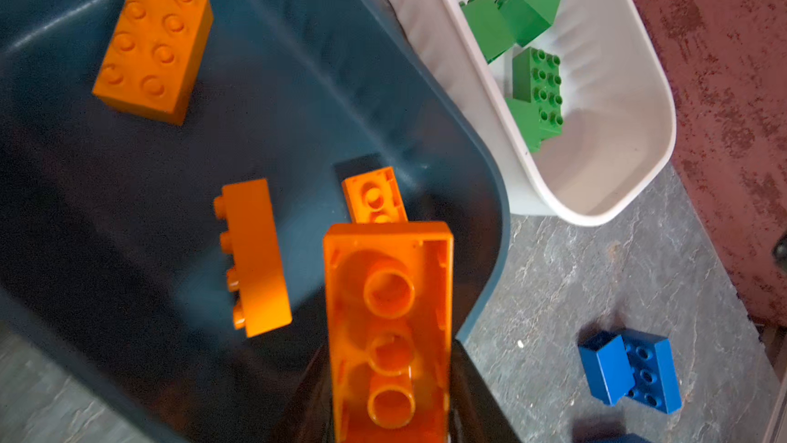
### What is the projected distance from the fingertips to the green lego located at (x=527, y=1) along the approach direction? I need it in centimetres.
20.7 cm.

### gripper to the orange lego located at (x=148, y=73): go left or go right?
Left.

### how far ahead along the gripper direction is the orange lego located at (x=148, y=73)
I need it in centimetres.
9.2 cm.

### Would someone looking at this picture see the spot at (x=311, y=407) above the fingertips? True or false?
False.

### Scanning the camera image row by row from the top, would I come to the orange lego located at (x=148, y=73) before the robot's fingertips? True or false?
True.

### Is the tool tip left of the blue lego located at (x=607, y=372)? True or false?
True.

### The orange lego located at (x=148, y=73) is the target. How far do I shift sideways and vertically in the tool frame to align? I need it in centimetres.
Left: 11.3 cm; up: 6.5 cm.

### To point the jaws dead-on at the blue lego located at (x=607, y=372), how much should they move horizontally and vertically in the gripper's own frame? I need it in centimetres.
Right: 16.6 cm; down: 13.9 cm.

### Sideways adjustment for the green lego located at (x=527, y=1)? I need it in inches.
Right: 4.2 in.

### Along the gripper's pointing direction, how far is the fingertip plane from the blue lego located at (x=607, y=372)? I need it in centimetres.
8.6 cm.

